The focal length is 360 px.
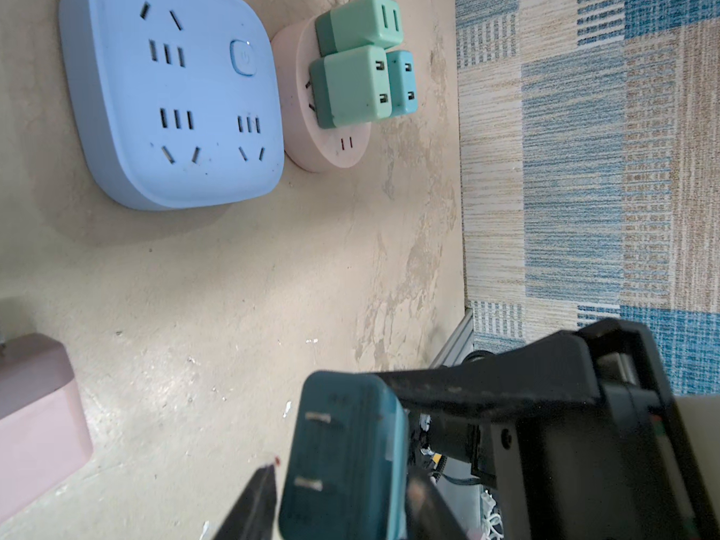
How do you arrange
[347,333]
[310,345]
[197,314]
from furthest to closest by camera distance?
[347,333], [310,345], [197,314]

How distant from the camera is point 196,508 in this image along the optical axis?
205 mm

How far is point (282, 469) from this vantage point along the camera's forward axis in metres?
0.267

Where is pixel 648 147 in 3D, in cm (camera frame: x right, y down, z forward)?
(44.6, -17.9, 56.8)

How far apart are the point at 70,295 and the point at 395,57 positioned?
22.8cm

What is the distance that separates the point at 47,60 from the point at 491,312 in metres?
0.755

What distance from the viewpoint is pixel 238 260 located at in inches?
8.68

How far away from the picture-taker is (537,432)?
150 mm

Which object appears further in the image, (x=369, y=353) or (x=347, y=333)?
(x=369, y=353)

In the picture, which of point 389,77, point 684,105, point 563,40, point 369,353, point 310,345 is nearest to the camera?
point 389,77

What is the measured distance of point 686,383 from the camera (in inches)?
24.59

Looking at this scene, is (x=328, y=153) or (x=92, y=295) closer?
(x=92, y=295)

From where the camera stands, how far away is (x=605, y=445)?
117 millimetres

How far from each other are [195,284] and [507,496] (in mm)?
174

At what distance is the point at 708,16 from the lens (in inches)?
19.66

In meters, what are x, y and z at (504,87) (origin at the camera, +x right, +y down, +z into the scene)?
(0.260, -0.312, 0.643)

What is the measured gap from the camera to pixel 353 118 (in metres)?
0.224

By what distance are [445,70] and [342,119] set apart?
0.425 m

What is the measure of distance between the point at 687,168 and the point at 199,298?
695mm

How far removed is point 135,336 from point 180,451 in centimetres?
6.7

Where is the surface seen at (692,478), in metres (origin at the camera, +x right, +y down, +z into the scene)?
(0.096, 0.056, 0.114)

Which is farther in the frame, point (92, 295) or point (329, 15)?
point (329, 15)

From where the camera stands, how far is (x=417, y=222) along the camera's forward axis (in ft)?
1.594
